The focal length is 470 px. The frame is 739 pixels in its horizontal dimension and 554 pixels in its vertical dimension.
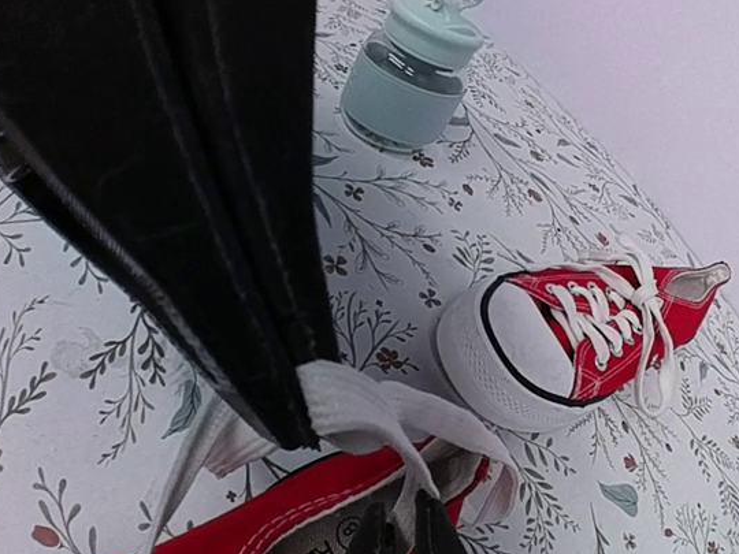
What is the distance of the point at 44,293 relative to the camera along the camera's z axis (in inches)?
6.75

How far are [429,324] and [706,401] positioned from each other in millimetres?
252

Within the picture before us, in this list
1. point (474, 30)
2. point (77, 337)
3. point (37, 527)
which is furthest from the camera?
point (474, 30)

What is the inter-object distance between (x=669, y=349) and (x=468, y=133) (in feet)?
0.842

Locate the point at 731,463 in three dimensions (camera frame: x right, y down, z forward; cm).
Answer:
(27.6, 14.4, 26.2)

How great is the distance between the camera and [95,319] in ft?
0.575

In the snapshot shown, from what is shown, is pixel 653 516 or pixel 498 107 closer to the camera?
pixel 653 516

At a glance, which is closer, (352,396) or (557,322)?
(352,396)

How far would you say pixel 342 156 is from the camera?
30.4 centimetres

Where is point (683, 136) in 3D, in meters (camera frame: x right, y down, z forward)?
(0.361, -0.165, 0.438)

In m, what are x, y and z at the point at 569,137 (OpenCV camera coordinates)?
(0.233, -0.165, 0.495)

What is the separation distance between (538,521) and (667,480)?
115mm

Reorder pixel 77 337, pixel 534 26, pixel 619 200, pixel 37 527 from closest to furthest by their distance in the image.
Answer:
pixel 37 527
pixel 77 337
pixel 619 200
pixel 534 26

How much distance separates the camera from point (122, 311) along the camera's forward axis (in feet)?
0.600

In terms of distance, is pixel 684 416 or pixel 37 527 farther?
pixel 684 416

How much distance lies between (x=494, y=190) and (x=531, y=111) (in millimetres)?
214

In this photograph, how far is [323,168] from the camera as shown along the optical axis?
0.948ft

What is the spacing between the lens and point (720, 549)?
0.209 meters

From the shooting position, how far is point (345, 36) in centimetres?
43.7

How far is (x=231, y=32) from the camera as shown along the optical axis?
43 mm

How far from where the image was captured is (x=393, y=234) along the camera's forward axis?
0.899 feet

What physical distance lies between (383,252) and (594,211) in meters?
0.249

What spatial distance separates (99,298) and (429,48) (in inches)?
9.18
